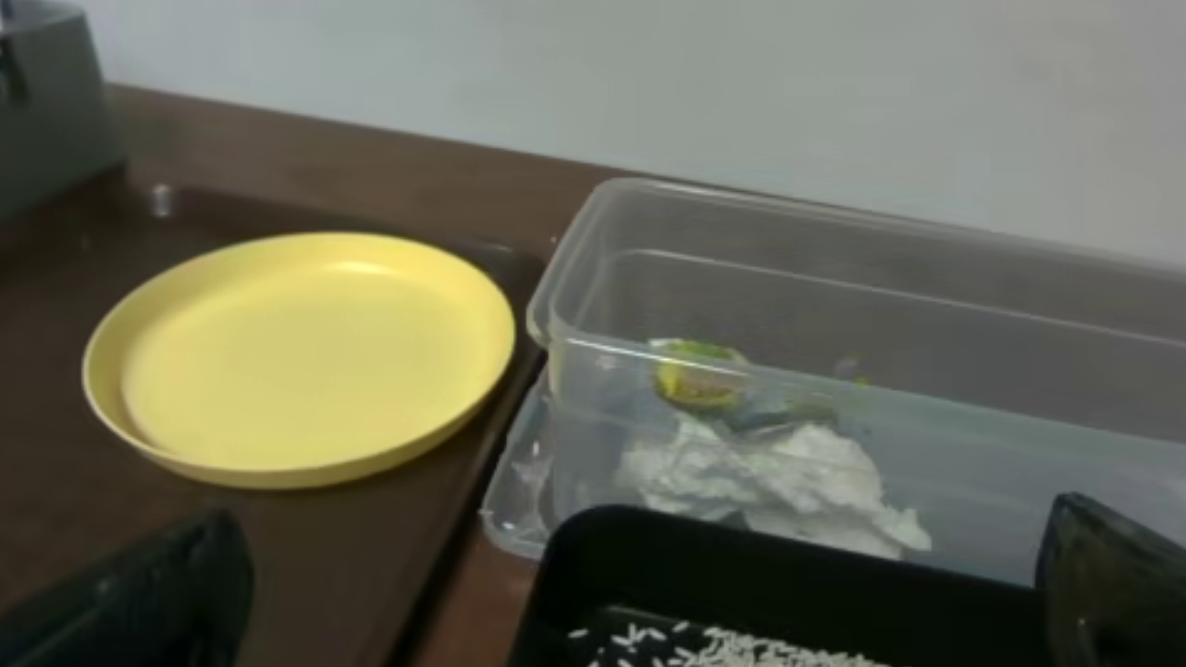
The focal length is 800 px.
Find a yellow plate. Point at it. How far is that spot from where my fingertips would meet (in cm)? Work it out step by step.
Where the fingertips would meet: pixel (625, 572), depth ≈ 9.5 cm
Yellow plate: pixel (297, 359), depth ≈ 37.8 cm
Forward = object depth − fingertip depth = 37.8 − 9.5 = 28.3 cm
Right of the fingertips ≈ -15.6 cm
Down from the fingertips ≈ 0.4 cm
Straight-line distance = √(forward² + right² + down²) = √(28.3² + (-15.6)² + 0.4²) = 32.3 cm
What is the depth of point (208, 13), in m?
0.633
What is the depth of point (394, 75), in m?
0.624
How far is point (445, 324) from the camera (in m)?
0.409
